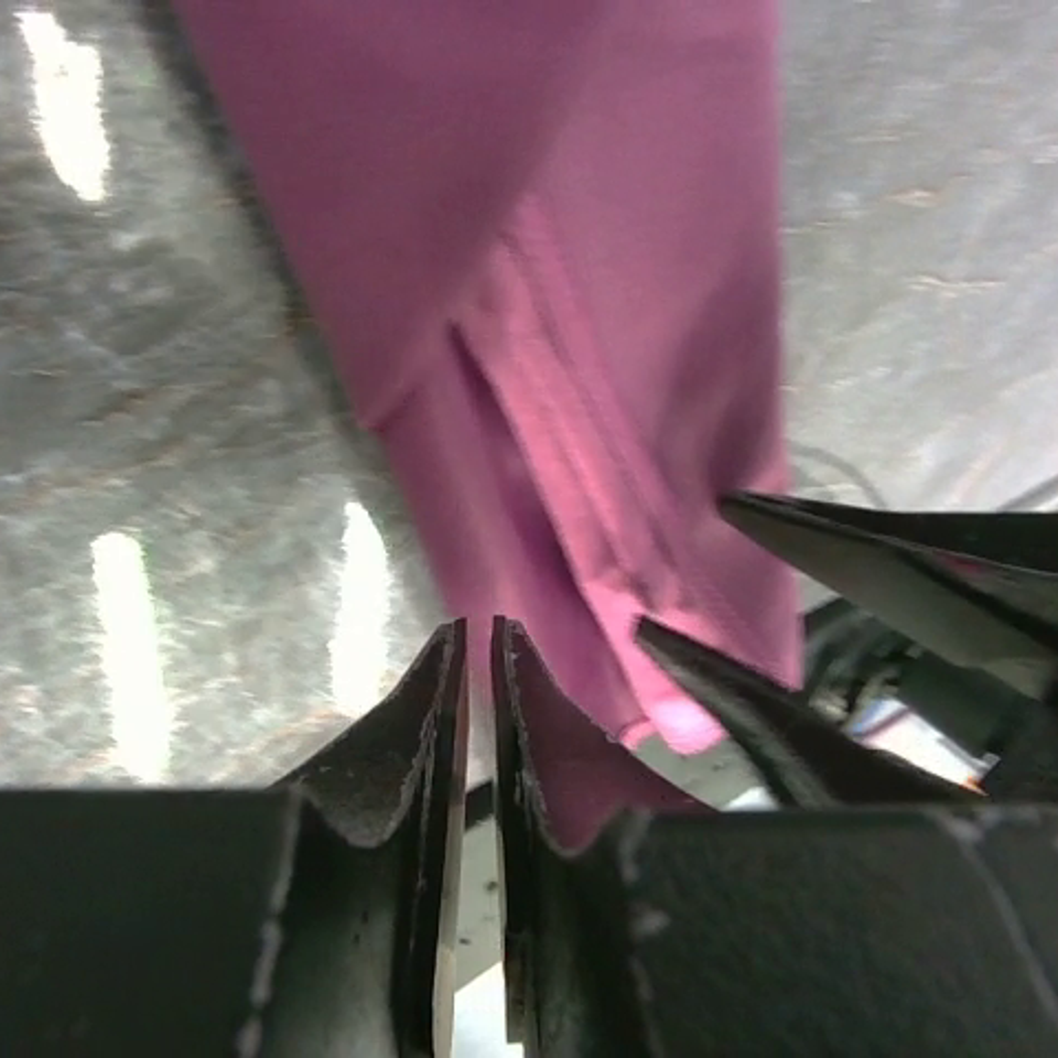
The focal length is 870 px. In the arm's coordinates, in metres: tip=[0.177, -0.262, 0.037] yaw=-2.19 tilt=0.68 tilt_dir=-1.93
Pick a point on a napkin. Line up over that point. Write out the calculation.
Napkin: pixel (607, 331)
Spot straight below the gripper: (382, 548)
Offset right in the image ≈ 0.045 m
Offset up in the image ≈ 0.036 m
Image right, in the arm's axes = (cos(yaw), sin(yaw)) = (cos(-2.19), sin(-2.19)) = (-0.580, -0.814)
Image up, in the arm's axes = (-sin(yaw), cos(yaw)) = (0.814, -0.580)
Move = offset right × image right + offset up × image up = 0.045 × (-0.580, -0.814) + 0.036 × (0.814, -0.580) = (0.003, -0.058) m
Target = tip + move = (0.177, -0.262) + (0.003, -0.058) = (0.180, -0.320) m
Distance to move = √(0.003² + (-0.058)²) = 0.058 m
Lined up already (within 0.02 m)? 0.058 ≥ 0.02, so no
